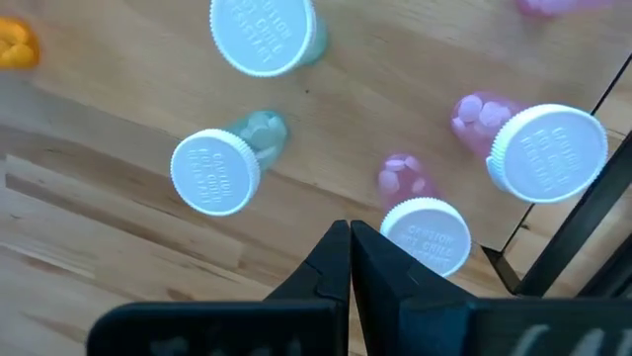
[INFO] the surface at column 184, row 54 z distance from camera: 14.4 cm
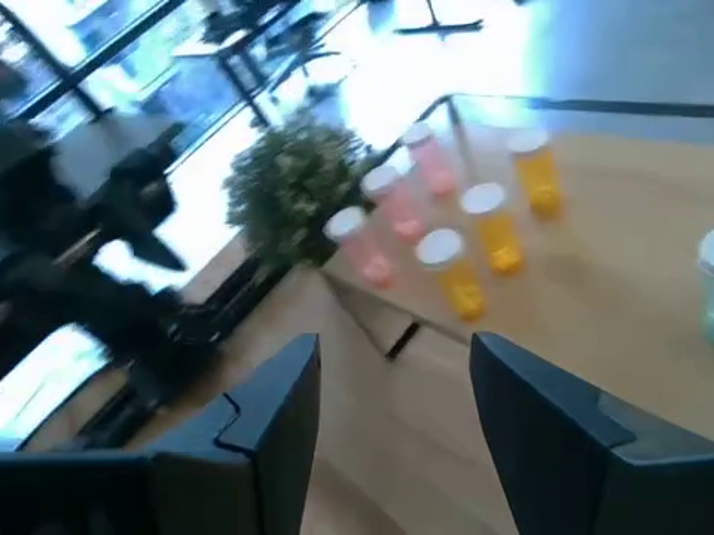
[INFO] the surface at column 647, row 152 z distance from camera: 33.6 cm
